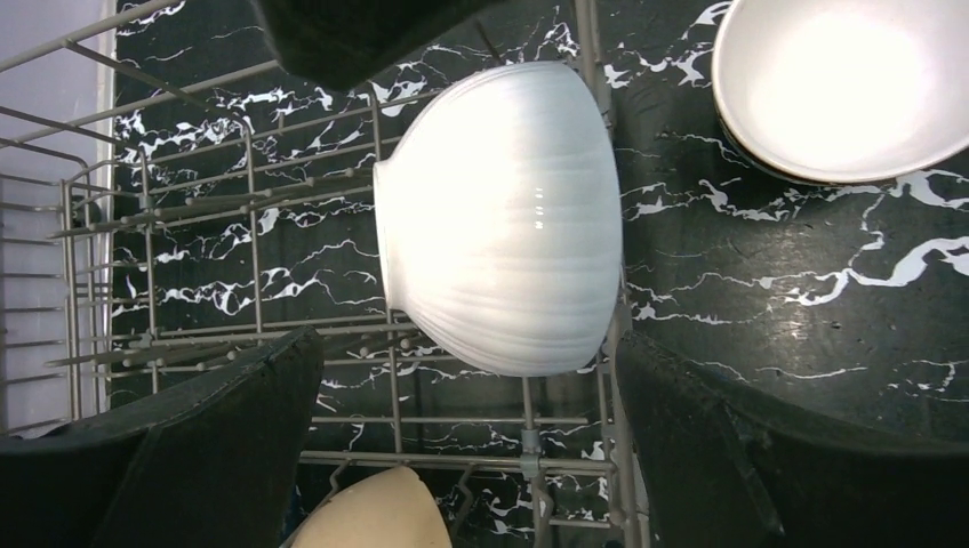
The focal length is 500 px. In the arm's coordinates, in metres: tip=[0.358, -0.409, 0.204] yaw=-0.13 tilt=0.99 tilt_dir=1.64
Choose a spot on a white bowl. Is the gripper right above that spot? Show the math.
White bowl: at (842, 71)
Where the gripper would land: (477, 336)
Gap right in the picture ≈ 0.148 m
Gap up in the picture ≈ 0.123 m
Picture right, in the arm's axes = (cos(yaw), sin(yaw)) = (cos(-0.13), sin(-0.13)) = (0.992, -0.130)
Picture up, in the arm's axes = (-sin(yaw), cos(yaw)) = (0.130, 0.992)
Move = gap right × picture right + gap up × picture up = 0.148 × (0.992, -0.130) + 0.123 × (0.130, 0.992) = (0.163, 0.103) m
Goal = tip + move = (0.358, -0.409) + (0.163, 0.103) = (0.521, -0.306) m
Length of the move = √(0.163² + 0.103²) = 0.193 m
Lined up (within 0.02 m)? 0.193 ≥ 0.02, so no
